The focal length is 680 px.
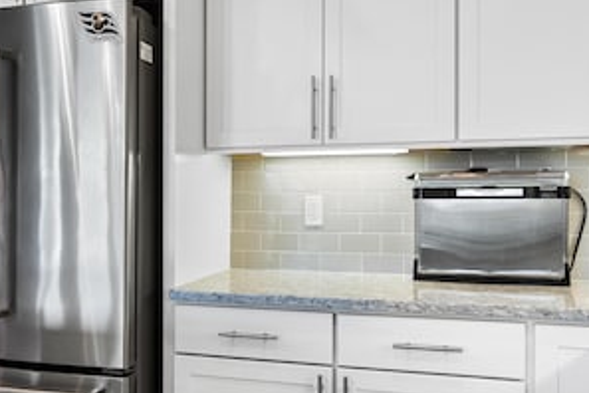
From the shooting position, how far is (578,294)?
6.73 ft

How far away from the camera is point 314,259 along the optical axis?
8.36ft

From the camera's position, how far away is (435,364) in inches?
73.1

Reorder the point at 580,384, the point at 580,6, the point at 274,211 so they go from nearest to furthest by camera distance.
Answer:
1. the point at 580,384
2. the point at 580,6
3. the point at 274,211

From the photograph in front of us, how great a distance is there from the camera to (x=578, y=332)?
69.8 inches

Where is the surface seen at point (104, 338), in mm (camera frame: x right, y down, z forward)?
(-551, 409, 1921)

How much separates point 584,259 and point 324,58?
1.09m

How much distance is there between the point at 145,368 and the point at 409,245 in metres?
1.03

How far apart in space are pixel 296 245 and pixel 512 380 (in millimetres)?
983

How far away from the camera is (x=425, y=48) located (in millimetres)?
2198

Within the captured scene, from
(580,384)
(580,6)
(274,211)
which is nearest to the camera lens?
(580,384)

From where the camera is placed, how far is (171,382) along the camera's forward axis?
2.04 m

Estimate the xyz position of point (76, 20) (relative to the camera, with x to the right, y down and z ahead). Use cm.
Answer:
(-63, -51, 194)

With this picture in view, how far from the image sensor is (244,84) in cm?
230

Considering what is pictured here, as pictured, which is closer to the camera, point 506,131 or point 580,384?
point 580,384

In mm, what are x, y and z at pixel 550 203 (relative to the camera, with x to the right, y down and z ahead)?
(798, 23, 2235)

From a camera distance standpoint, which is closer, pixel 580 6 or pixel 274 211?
pixel 580 6

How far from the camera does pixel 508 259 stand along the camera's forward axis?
2.26m

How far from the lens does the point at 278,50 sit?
7.49 ft

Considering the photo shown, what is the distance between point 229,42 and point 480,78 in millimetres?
820

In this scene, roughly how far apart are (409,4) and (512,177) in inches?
24.9

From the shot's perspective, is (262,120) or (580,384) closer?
(580,384)

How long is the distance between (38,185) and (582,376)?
1.56 meters
